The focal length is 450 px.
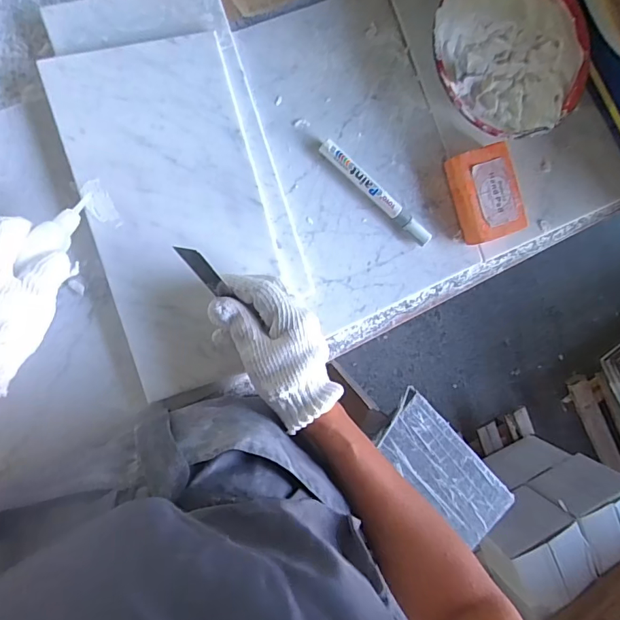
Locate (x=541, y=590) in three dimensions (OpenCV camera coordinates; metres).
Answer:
(0.478, 0.579, 0.936)

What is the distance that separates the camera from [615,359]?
1.401m

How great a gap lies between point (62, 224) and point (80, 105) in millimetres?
107

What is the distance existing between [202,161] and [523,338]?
136.8 cm

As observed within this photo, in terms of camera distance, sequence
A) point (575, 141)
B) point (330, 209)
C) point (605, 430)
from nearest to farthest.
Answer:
1. point (330, 209)
2. point (575, 141)
3. point (605, 430)

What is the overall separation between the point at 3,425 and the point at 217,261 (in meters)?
0.239

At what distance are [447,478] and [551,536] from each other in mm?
469

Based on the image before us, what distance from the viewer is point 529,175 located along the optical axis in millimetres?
519

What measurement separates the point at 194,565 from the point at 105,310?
0.977 feet

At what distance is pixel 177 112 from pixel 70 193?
117 mm

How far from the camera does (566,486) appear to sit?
1.036 m

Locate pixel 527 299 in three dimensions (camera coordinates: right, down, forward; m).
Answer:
(0.729, -0.035, 1.522)

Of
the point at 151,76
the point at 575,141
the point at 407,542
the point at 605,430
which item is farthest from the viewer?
the point at 605,430

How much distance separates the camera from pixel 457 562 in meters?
0.339

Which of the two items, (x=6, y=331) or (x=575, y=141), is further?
(x=575, y=141)

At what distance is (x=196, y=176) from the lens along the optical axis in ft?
1.342

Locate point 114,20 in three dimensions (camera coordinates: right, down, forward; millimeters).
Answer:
(-171, -253, 397)

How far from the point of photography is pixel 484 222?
1.527 feet

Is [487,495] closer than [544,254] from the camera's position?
Yes

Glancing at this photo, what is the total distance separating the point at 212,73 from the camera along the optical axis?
411 millimetres

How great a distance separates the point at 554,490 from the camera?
40.97 inches

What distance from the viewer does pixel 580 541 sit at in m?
0.969

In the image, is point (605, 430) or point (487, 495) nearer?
point (487, 495)
